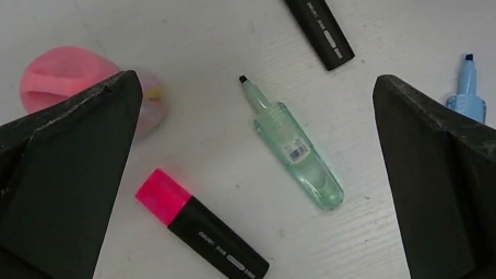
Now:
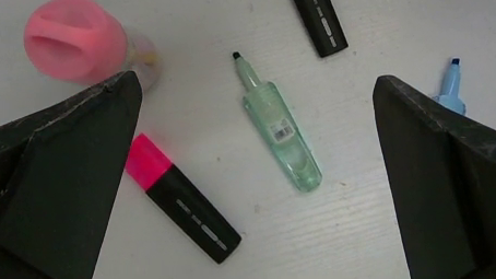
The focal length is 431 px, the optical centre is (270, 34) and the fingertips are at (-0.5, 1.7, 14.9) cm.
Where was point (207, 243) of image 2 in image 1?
[234, 273]
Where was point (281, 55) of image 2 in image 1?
[288, 73]
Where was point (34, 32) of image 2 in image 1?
[28, 87]
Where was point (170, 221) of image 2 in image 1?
[195, 253]
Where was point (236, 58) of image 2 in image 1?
[243, 82]
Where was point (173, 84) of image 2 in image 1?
[183, 116]
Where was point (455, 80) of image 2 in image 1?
[470, 77]
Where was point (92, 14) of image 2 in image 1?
[84, 62]
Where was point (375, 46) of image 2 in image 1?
[383, 52]
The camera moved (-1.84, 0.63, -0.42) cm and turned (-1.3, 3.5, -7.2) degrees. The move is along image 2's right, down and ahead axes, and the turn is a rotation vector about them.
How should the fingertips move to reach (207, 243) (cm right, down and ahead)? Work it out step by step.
Same point in image 1: (234, 273)
Lens distortion: small
With the camera's turn undone = (234, 273) rotated by (1.3, -3.5, 7.2) degrees = (179, 254)
Shift in x = 179 - 207 = -28 px
Pixels from centre = 179 - 270 = -91 px
Depth = (focal length · move right - pixels from centre · move ahead) / shift = (431 · (-1.84) - (-91) · (-0.42)) / (-28) = (-793.04 - 38.22) / (-28) = -831.26 / (-28) = 29.7 cm
Right of the camera = (x - centre x) · depth / focal length = (207 - 270) · 29.7 / 431 = -4.3 cm
Down from the camera = (y - centre y) · depth / focal length = (243 - 34) · 29.7 / 431 = 14.4 cm
Offset = (right, down, depth) - fingertips = (-4.3, 14.4, 29.7) - (-0.5, 1.7, 14.9) = (-3.8, 12.7, 14.8) cm
If I closed now, would that point be between the fingertips? no
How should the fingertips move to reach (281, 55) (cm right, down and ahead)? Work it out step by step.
Same point in image 1: (288, 73)
Lens distortion: small
With the camera's turn undone = (288, 73) rotated by (1.3, -3.5, 7.2) degrees = (257, 63)
Shift in x = 257 - 281 = -24 px
Pixels from centre = 257 - 270 = -13 px
Depth = (focal length · move right - pixels from centre · move ahead) / shift = (431 · (-1.84) - (-13) · (-0.42)) / (-24) = (-793.04 - 5.46) / (-24) = -798.5 / (-24) = 33.3 cm
Right of the camera = (x - centre x) · depth / focal length = (281 - 270) · 33.3 / 431 = 0.8 cm
Down from the camera = (y - centre y) · depth / focal length = (55 - 34) · 33.3 / 431 = 1.6 cm
Offset = (right, down, depth) - fingertips = (0.8, 1.6, 33.3) - (-0.5, 1.7, 14.9) = (1.3, -0.1, 18.4) cm
If I closed now, would that point be between the fingertips? no
